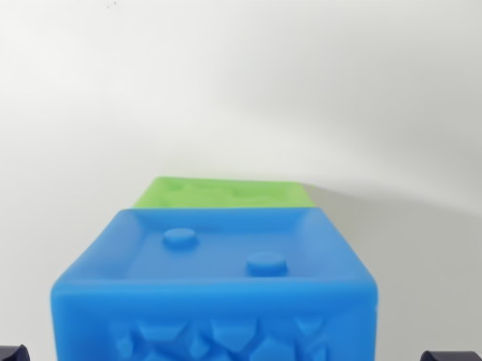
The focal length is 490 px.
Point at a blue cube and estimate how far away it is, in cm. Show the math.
Position in the image: (214, 328)
Edges: (56, 335), (374, 335)
Apparent size = 374 - 56 = 318 px
True size ~ 5.3 cm
Distance = focal length * true size / apparent size = 490 * 5.3 / 318 = 8.2 cm
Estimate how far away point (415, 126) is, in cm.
17.2
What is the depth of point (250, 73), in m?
0.17
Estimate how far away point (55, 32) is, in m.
0.16
